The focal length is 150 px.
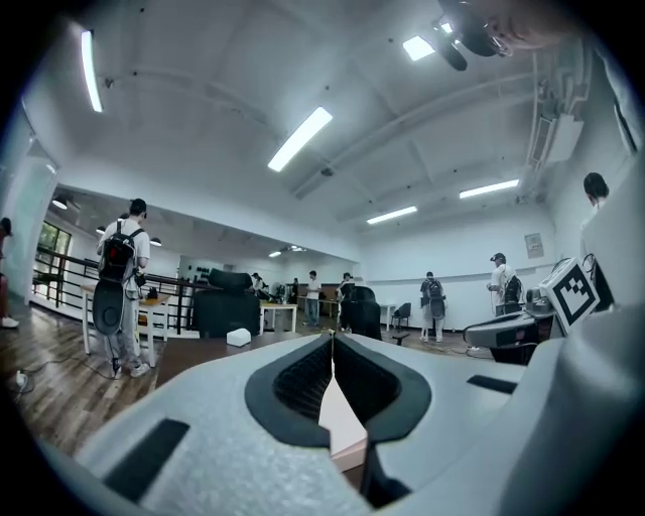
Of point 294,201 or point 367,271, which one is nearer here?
point 294,201

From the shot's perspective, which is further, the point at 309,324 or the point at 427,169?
the point at 309,324

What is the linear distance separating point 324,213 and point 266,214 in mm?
1758

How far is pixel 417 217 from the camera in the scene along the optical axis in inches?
146.40

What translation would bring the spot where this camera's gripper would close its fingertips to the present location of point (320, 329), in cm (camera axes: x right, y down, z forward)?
(-20.7, 192.0, 386.8)

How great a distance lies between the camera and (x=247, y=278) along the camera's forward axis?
46.92 inches

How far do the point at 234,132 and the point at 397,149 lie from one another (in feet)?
9.892

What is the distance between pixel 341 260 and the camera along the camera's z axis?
659.9 cm

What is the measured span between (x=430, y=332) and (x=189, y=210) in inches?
225.57

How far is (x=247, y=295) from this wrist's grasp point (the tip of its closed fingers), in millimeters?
1312

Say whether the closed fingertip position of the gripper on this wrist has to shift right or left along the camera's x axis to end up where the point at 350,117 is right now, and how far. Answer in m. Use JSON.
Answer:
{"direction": "right", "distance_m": 0.340}

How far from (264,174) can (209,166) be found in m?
1.239

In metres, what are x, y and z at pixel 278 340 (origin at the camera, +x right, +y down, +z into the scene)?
(-0.300, 0.500, 0.834)

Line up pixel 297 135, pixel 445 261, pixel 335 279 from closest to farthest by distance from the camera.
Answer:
pixel 297 135, pixel 445 261, pixel 335 279

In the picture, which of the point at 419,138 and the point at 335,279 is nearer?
the point at 419,138

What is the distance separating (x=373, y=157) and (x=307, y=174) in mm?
1460

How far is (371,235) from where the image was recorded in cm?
495.2

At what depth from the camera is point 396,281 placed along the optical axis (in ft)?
14.049

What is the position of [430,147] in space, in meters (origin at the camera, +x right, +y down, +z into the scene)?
(1.804, -1.942, 2.033)

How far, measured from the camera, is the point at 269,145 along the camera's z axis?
2.438 meters

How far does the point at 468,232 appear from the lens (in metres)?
2.975

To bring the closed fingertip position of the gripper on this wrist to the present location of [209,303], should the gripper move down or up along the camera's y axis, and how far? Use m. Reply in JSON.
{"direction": "down", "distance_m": 0.280}

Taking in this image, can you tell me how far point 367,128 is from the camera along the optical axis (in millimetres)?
2045

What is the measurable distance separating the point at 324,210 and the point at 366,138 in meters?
2.494

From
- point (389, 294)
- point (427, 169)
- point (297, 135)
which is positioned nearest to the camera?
point (297, 135)

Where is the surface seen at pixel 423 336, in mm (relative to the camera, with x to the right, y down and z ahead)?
(2270, 1869, 3048)

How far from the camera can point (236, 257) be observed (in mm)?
4543
